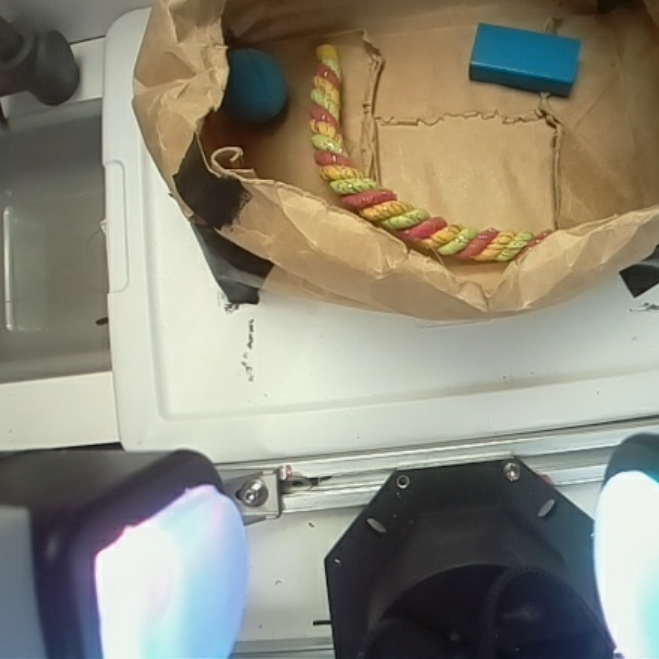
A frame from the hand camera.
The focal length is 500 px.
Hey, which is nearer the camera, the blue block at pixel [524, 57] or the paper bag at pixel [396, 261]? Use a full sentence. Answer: Of the two, the blue block at pixel [524, 57] and the paper bag at pixel [396, 261], the one nearest the camera is the paper bag.
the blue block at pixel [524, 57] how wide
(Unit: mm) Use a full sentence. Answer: A gripper closing on the blue block at pixel [524, 57] needs an opening of about 35 mm.
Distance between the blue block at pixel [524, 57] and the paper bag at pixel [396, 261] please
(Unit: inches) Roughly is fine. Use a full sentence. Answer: The vector from the blue block at pixel [524, 57] to the paper bag at pixel [396, 261] has a length of 7 in.
